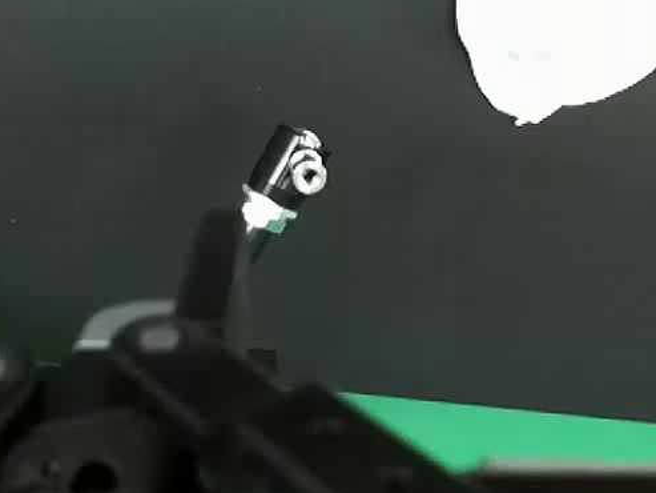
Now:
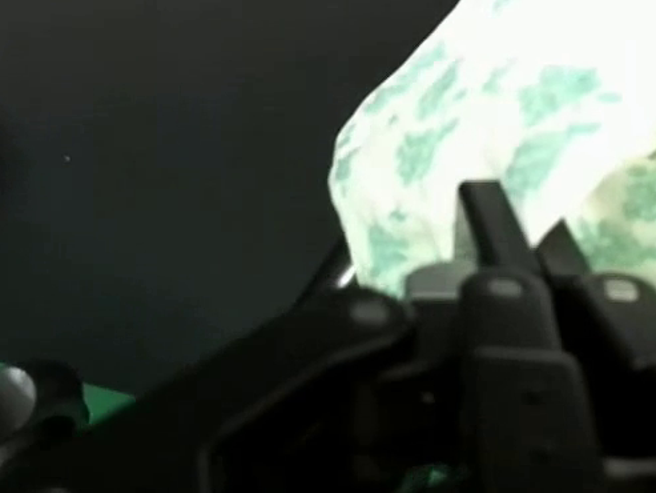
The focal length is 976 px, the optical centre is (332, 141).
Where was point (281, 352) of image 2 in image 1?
on the gripper
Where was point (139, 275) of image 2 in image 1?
[69, 286]
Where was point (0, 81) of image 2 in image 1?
out of view
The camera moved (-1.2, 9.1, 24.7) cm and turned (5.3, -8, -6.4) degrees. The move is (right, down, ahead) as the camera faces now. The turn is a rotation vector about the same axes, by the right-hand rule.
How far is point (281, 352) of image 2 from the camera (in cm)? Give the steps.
Match in image 1: it moves with the camera, so can't triangulate
Depth: about 11.2 cm
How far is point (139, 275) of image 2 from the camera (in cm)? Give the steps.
Match in image 1: (69, 286)
Lens distortion: small
With the camera's turn undone = (69, 286) rotated by (-5.3, 8, 6.4) degrees = (188, 352)
Disparity in y = 352 - 275 = 77 px
Pixels from centre = 352 - 141 = 211 px
Depth = (focal length * move down - pixels from centre * move ahead) / disparity = (976 * 9.1 - 211 * 24.7) / 77 = (8881.6 - 5211.7) / 77 = 3669.9 / 77 = 47.7 cm
